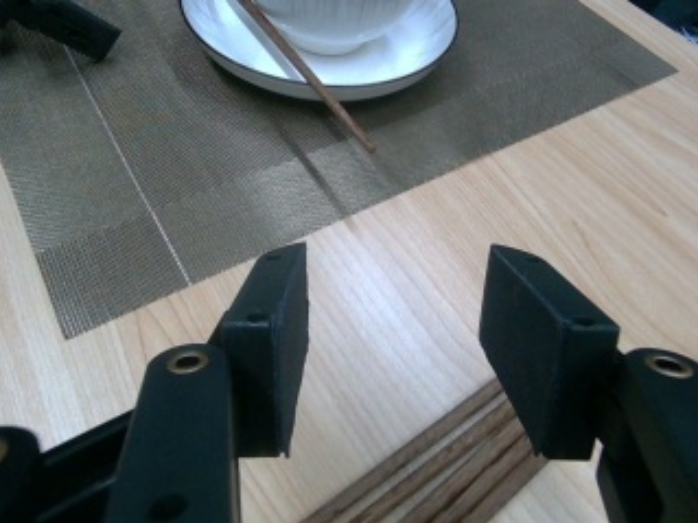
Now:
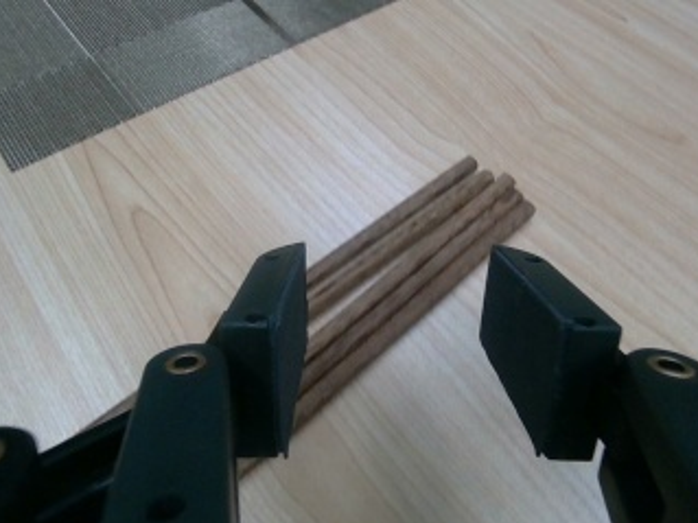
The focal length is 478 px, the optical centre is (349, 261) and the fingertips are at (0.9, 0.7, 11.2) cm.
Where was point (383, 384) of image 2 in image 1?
out of view
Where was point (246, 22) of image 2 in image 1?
[302, 186]
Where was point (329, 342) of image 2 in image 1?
out of view
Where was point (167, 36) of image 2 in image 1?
[226, 195]
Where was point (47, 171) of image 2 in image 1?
[99, 343]
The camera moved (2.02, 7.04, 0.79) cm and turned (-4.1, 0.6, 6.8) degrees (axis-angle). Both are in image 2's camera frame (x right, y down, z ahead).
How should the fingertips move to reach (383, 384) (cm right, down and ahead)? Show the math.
In image 1: out of view, so can't triangulate
Depth ≈ 16.1 cm
Right of the camera = (x - centre x) * depth / focal length = (383 - 349) * 16.1 / 478 = 1.1 cm
Down from the camera = (y - centre y) * depth / focal length = (384 - 261) * 16.1 / 478 = 4.1 cm
From the fingertips = (right, down, depth) - fingertips = (1.1, 4.1, 16.1) - (0.9, 0.7, 11.2) = (0.2, 3.4, 4.9) cm
Would the fingertips close on that exact spot? no
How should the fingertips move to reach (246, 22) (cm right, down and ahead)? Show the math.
In image 1: (302, 186)
Lens distortion: small
Corrected for the turn = (302, 186) rotated by (4.1, -0.6, -6.8) degrees = (286, 157)
Shift in y = 157 - 22 = 135 px
Pixels from centre = 157 - 261 = -104 px
Depth = (focal length * move down - pixels from centre * move ahead) / shift = (478 * 7.04 - (-104) * 0.79) / 135 = (3365.12 - (-82.16)) / 135 = 3447.28 / 135 = 25.5 cm
Right of the camera = (x - centre x) * depth / focal length = (246 - 349) * 25.5 / 478 = -5.5 cm
Down from the camera = (y - centre y) * depth / focal length = (22 - 261) * 25.5 / 478 = -12.8 cm
From the fingertips = (right, down, depth) - fingertips = (-5.5, -12.8, 25.5) - (0.9, 0.7, 11.2) = (-6.4, -13.5, 14.3) cm
Would the fingertips close on that exact spot? no
